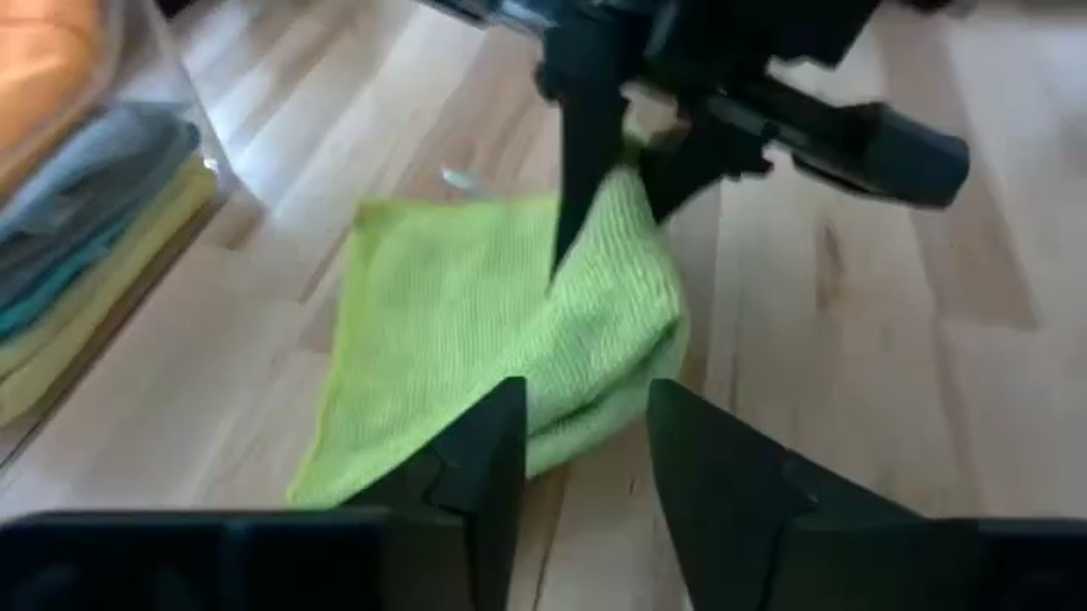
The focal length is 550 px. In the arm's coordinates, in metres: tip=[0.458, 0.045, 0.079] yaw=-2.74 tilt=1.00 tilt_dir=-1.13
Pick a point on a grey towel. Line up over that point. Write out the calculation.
Grey towel: at (114, 163)
Spot straight below the gripper: (596, 536)
Gap right in the image: about -0.196 m
Gap up in the image: about 0.137 m
Image right, in the arm's axes = (cos(yaw), sin(yaw)) = (cos(-2.74), sin(-2.74)) = (-0.920, -0.391)
Image up, in the arm's axes = (-sin(yaw), cos(yaw)) = (0.391, -0.920)
Move = gap right * image right + gap up * image up = -0.196 * (-0.920, -0.391) + 0.137 * (0.391, -0.920) = (0.234, -0.049) m
Goal = tip + move = (0.458, 0.045) + (0.234, -0.049) = (0.692, -0.004) m
Distance to move = sqrt(0.234^2 + (-0.049)^2) = 0.239 m
Already lined up (within 0.02 m)? 0.239 >= 0.02, so no
